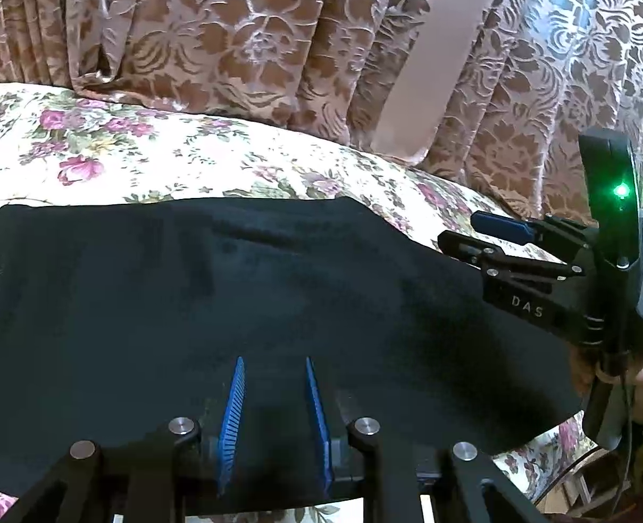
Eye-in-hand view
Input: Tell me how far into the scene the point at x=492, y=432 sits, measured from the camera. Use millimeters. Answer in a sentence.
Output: The point at x=492, y=432 is at a depth of 202 millimeters.
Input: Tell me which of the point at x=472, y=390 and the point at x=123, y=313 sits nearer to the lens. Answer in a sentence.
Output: Of the point at x=472, y=390 and the point at x=123, y=313, nearest the camera position is the point at x=123, y=313.
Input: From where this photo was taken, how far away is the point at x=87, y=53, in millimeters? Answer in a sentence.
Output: From where the picture was taken, the point at x=87, y=53 is about 326 millimeters away.
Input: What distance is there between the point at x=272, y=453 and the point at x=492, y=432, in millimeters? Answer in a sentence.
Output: The point at x=272, y=453 and the point at x=492, y=432 are 172 millimeters apart.
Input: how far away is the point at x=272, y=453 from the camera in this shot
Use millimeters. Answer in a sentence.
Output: The z-distance from the camera to the point at x=272, y=453 is 145 millimeters.
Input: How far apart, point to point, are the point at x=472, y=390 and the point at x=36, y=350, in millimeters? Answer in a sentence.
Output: Taking depth into account, the point at x=472, y=390 and the point at x=36, y=350 are 298 millimeters apart.
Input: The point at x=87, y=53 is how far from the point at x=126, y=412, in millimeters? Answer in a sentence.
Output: The distance from the point at x=126, y=412 to the point at x=87, y=53 is 510 millimeters.
